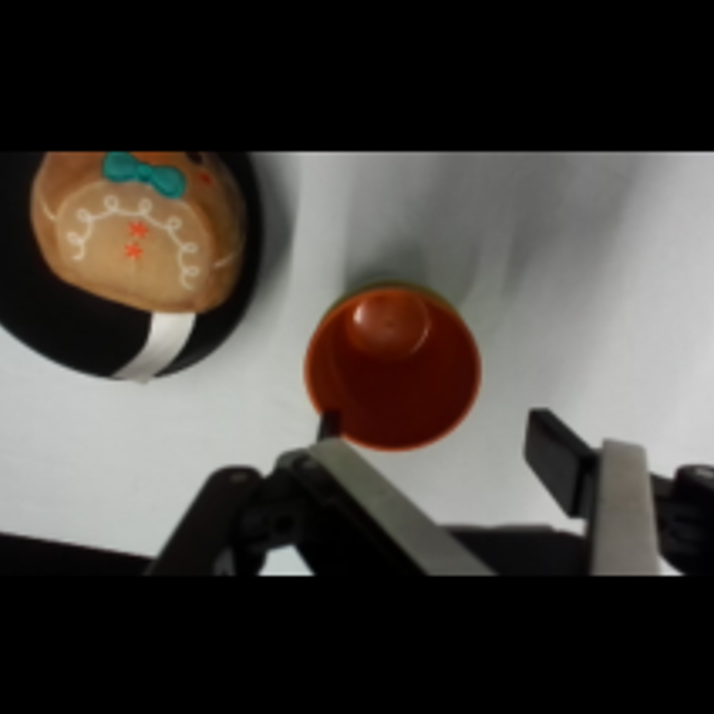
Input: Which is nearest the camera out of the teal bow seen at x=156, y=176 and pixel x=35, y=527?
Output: teal bow seen at x=156, y=176
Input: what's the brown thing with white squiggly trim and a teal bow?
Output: It's a plush toy that looks like a gingerbread man.
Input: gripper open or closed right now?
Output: The gripper is open.
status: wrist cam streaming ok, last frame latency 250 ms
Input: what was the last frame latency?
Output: The last frame latency was 250 ms.
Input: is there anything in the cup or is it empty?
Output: looks empty
